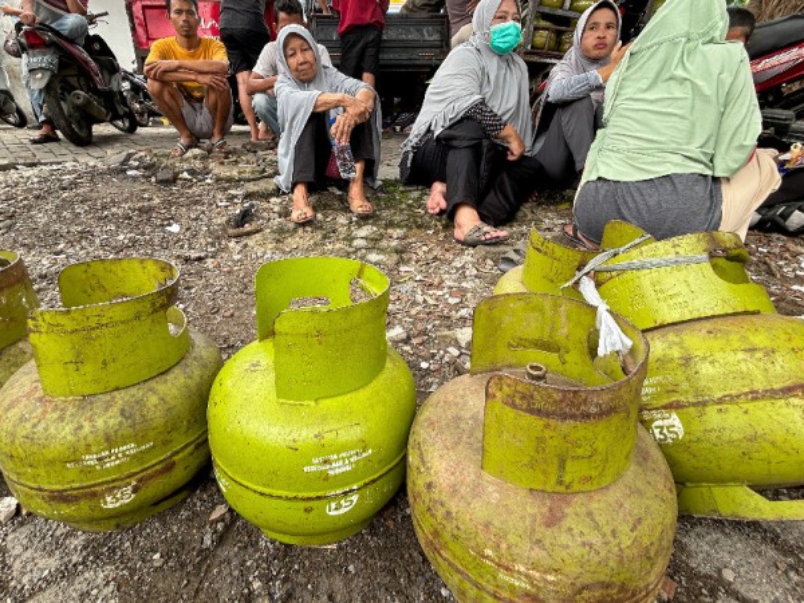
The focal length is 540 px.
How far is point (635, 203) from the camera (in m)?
1.17
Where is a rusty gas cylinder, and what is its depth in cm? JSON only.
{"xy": [312, 405], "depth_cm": 75.2}
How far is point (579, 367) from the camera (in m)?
0.79
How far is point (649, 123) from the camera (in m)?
1.16
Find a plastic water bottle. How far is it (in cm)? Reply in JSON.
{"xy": [343, 156], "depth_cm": 173.3}
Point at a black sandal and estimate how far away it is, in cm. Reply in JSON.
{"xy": [785, 215], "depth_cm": 160.8}
